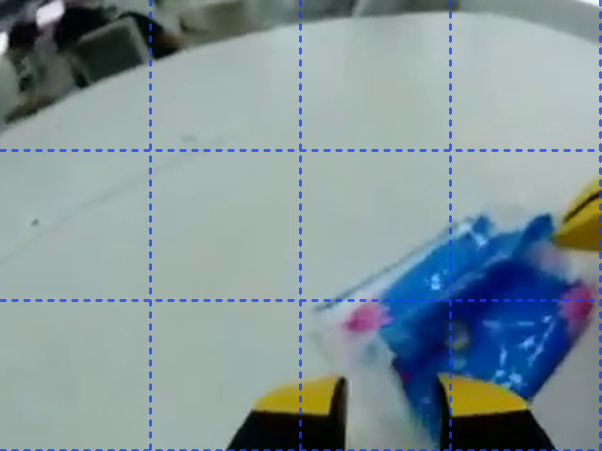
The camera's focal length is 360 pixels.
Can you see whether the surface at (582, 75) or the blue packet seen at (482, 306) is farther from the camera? The surface at (582, 75).
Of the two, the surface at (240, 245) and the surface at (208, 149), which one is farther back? The surface at (208, 149).
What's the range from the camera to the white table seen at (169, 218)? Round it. Around 27 centimetres.
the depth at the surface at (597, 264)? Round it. Around 18 centimetres.
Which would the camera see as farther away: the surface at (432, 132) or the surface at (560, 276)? The surface at (432, 132).
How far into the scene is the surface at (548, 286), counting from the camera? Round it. Around 15 centimetres.
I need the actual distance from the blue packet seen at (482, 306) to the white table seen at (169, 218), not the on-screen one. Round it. Around 23 centimetres.
